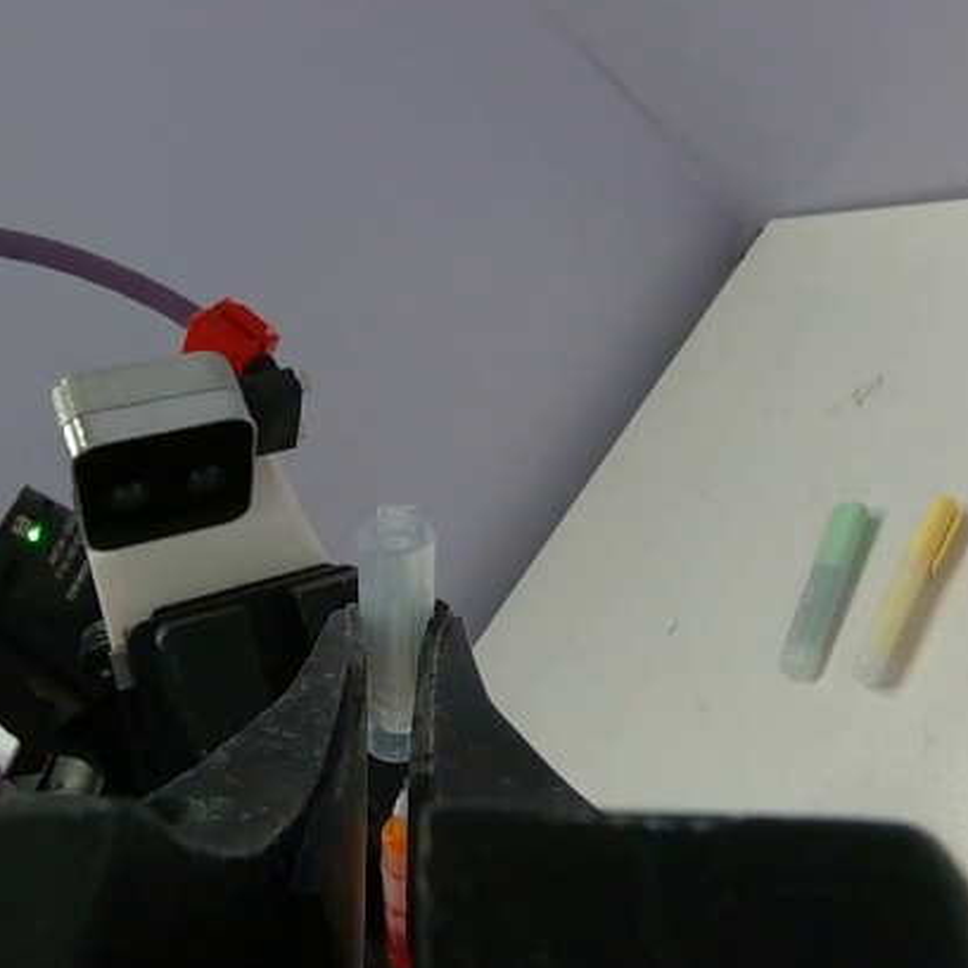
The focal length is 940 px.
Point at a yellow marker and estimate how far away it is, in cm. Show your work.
Location: (940, 527)
Edges: (868, 685), (950, 498)
Size in pixels = √((950 − 868)² + (685 − 498)²) = 204 px
True size ≈ 11.8 cm
Distance from the camera = focal length × true size ÷ size in pixels = 940 × 11.8 ÷ 204 = 54.4 cm
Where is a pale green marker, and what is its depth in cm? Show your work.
Location: (812, 629)
Edges: (795, 680), (857, 503)
Size in pixels = √((857 − 795)² + (680 − 503)²) = 188 px
True size ≈ 12.0 cm
Distance from the camera = focal length × true size ÷ size in pixels = 940 × 12.0 ÷ 188 = 60.0 cm
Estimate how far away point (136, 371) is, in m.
0.21
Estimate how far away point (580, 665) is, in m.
0.74
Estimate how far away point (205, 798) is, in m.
0.08
